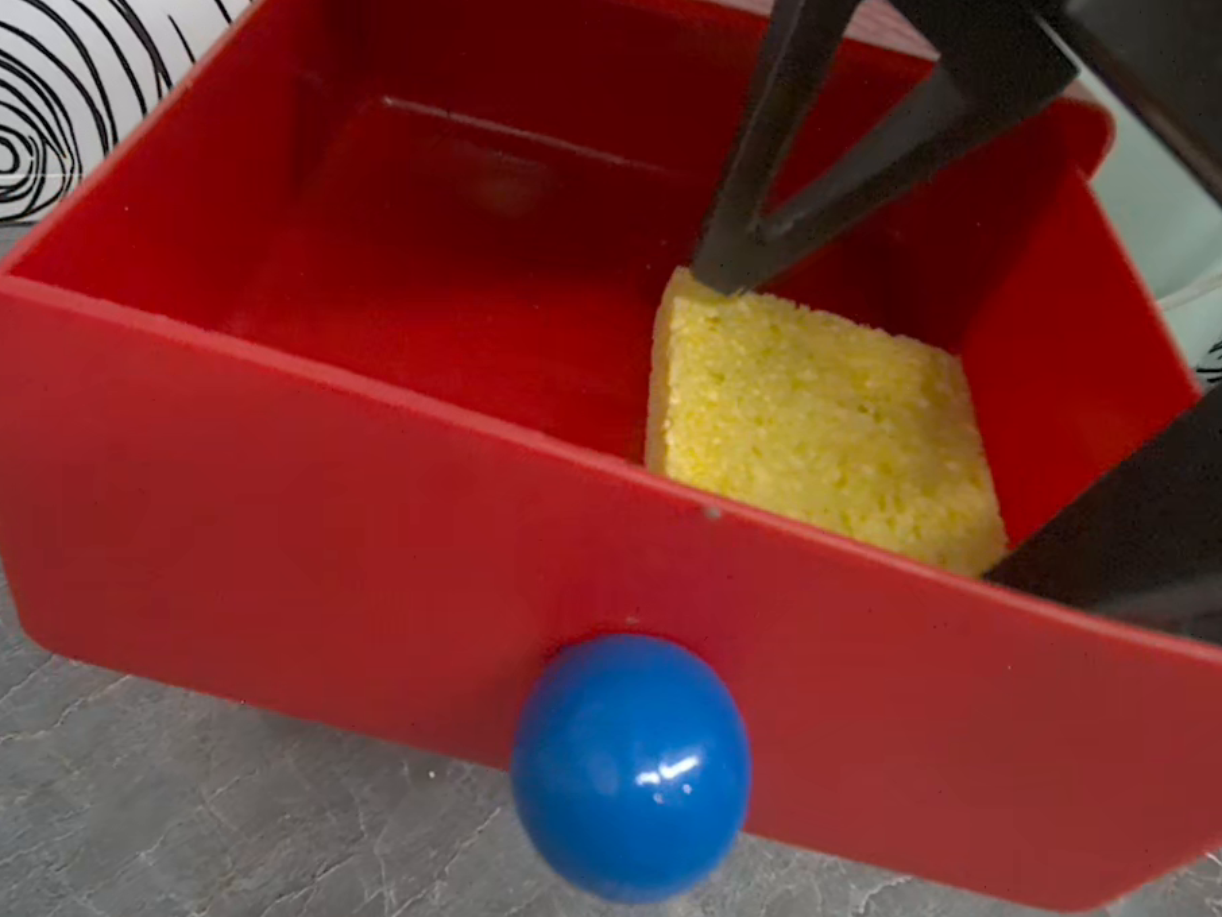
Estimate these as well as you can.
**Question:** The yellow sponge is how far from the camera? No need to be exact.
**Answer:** ~0.19 metres.

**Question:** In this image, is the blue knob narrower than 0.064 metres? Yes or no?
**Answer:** Yes.

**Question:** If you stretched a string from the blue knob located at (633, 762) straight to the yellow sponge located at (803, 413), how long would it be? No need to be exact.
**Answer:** ~0.11 metres.

